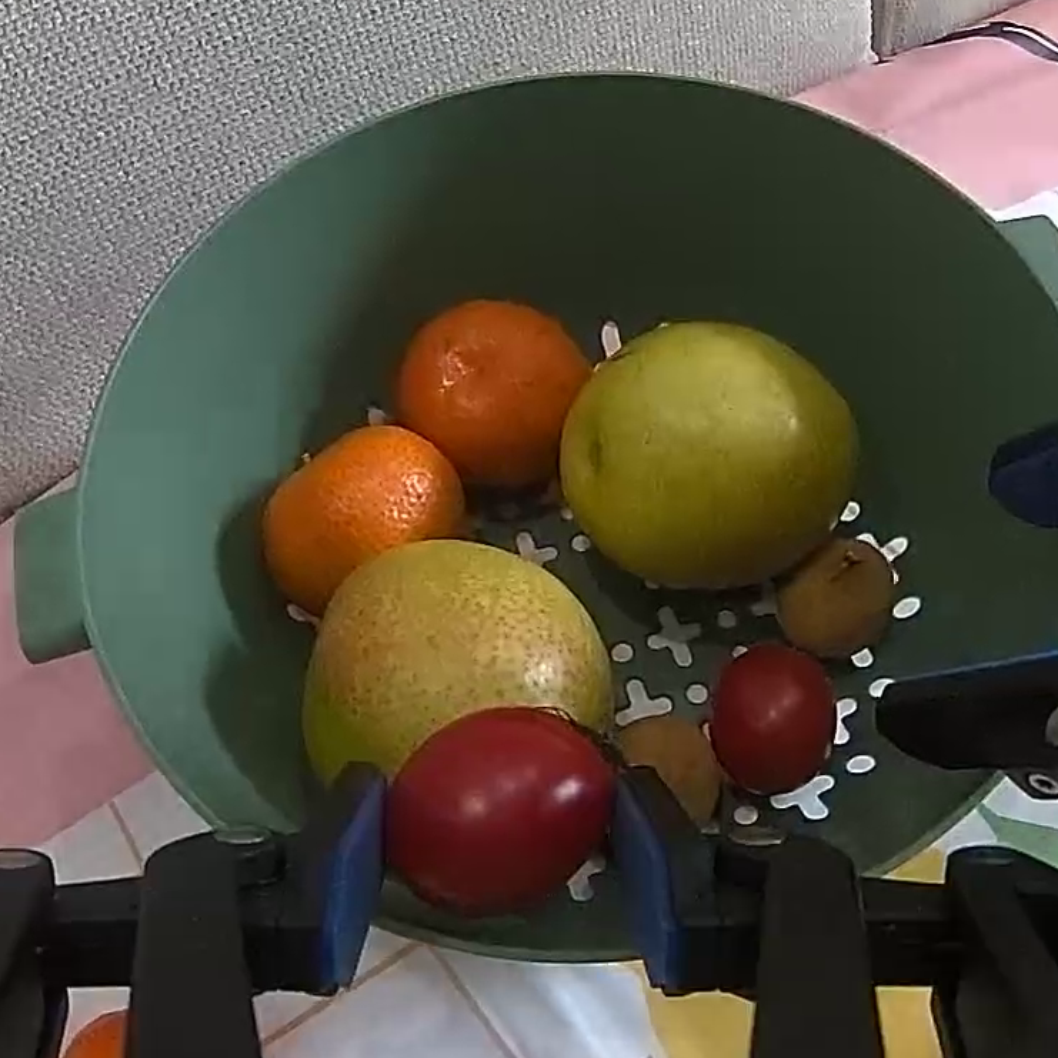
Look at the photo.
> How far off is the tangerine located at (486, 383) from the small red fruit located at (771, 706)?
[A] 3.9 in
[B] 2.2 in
A
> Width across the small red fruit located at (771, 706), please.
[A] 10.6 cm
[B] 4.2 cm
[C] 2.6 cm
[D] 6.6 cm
C
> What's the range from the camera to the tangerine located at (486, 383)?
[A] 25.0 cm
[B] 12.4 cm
A
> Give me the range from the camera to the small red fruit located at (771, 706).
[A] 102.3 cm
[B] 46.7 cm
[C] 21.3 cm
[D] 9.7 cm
C
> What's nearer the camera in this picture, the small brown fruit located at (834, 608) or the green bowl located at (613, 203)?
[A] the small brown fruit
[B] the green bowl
A
